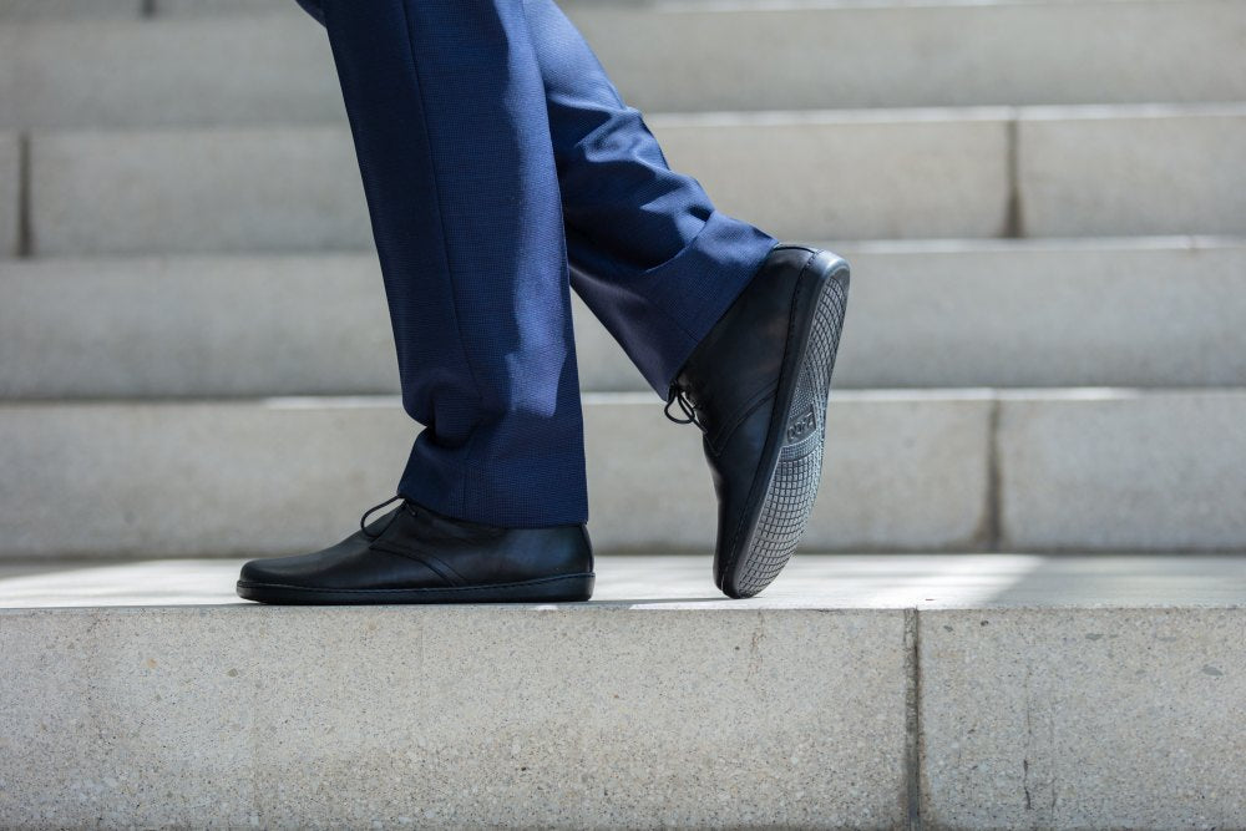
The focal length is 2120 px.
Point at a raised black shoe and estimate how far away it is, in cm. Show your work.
Location: (766, 409)
Endpoints: (739, 596), (789, 244)
Apparent size = sqrt((789 - 739)^2 + (596 - 244)^2) = 356 px
True size: about 28.2 cm
Depth = focal length * true size / apparent size = 2120 * 28.2 / 356 = 167.9 cm
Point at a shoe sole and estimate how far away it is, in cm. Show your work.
Location: (426, 596)
Endpoints: (239, 596), (591, 591)
Apparent size = sqrt((591 - 239)^2 + (596 - 591)^2) = 352 px
True size: about 27.7 cm
Depth = focal length * true size / apparent size = 2120 * 27.7 / 352 = 166.8 cm
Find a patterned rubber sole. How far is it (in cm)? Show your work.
Location: (796, 447)
Endpoints: (756, 592), (841, 261)
Apparent size = sqrt((841 - 756)^2 + (592 - 261)^2) = 342 px
True size: about 27.2 cm
Depth = focal length * true size / apparent size = 2120 * 27.2 / 342 = 168.6 cm
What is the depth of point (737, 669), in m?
1.602
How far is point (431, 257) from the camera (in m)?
1.623
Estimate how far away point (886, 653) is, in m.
1.598
